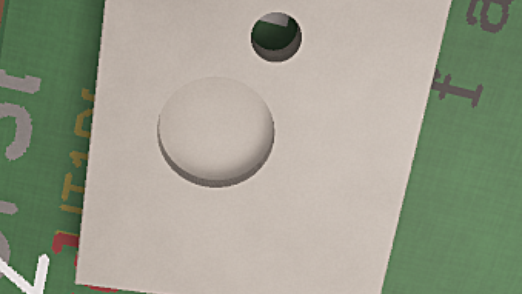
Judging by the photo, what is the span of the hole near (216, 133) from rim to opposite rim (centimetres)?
Roughly 3.6 cm

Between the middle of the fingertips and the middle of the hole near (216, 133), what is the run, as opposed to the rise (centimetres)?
Roughly 1.1 cm

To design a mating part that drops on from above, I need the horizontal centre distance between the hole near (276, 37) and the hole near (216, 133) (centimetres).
Roughly 3.5 cm

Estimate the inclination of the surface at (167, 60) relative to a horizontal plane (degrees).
Roughly 0 degrees

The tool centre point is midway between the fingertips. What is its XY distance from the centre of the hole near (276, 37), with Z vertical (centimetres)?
Roughly 3.1 cm

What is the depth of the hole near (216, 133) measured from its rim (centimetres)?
Roughly 0.6 cm

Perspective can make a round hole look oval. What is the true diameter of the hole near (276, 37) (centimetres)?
Roughly 1.5 cm

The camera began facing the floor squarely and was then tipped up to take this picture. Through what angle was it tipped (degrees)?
Roughly 20 degrees

